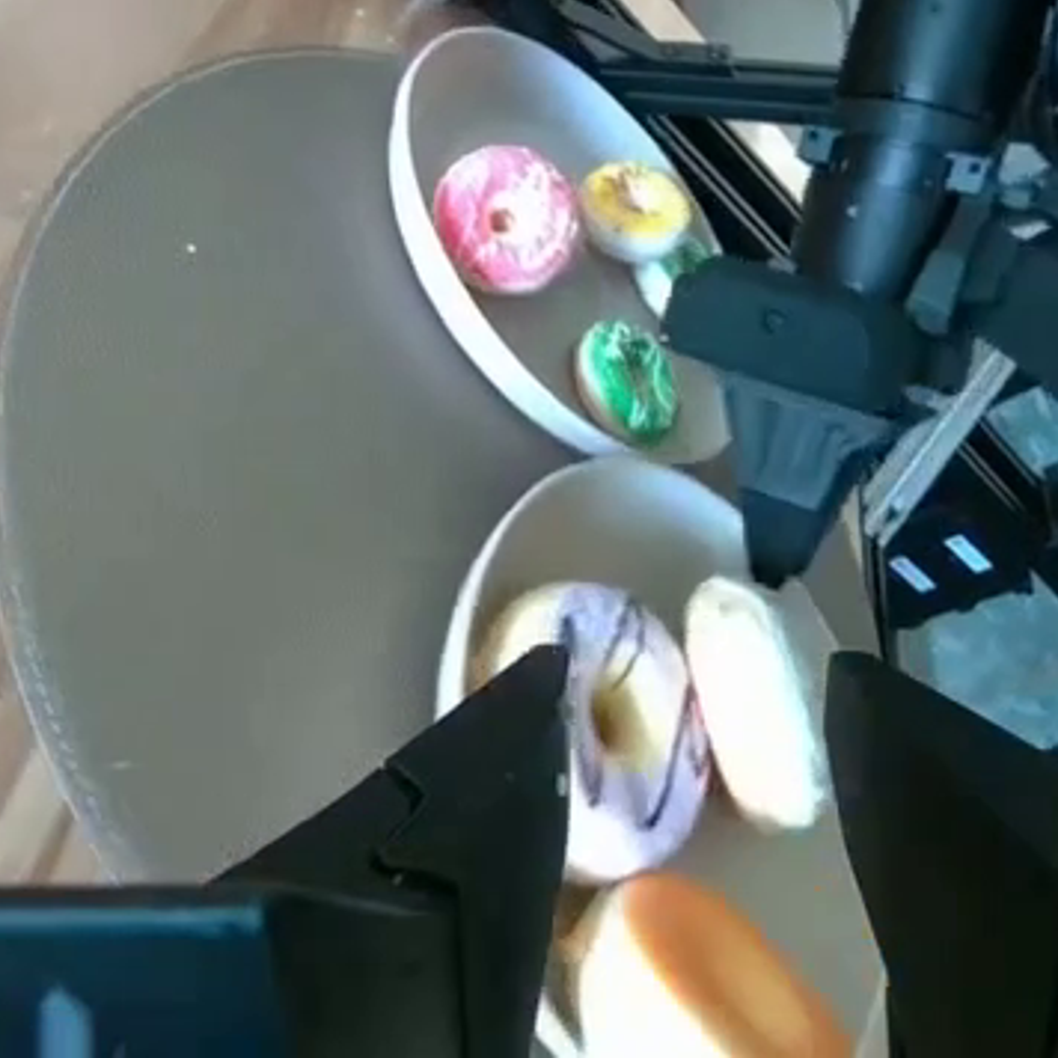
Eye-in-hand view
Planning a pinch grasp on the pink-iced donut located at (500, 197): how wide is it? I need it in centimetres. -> 5.6 centimetres
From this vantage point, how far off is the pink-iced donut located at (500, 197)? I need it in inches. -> 13.9 inches
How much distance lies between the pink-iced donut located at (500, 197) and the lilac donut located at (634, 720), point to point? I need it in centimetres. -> 19.9 centimetres
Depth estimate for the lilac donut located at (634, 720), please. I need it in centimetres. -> 27.8 centimetres
